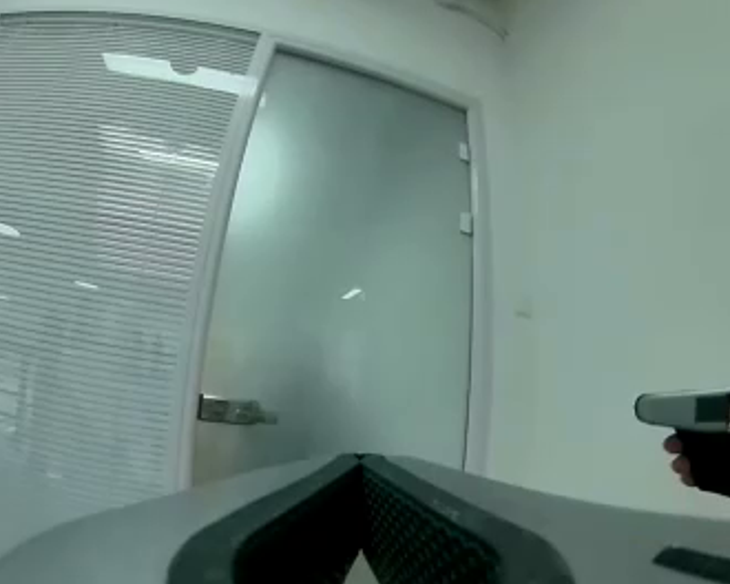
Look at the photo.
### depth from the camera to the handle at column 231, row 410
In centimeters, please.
I'd estimate 82.5 centimeters.

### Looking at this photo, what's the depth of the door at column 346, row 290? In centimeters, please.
It's 99.8 centimeters away.

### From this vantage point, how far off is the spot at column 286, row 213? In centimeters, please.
It's 97.5 centimeters away.

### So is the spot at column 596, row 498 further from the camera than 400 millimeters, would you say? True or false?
true

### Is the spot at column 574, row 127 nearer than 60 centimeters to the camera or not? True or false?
false

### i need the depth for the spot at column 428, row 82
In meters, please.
Its depth is about 1.224 meters.

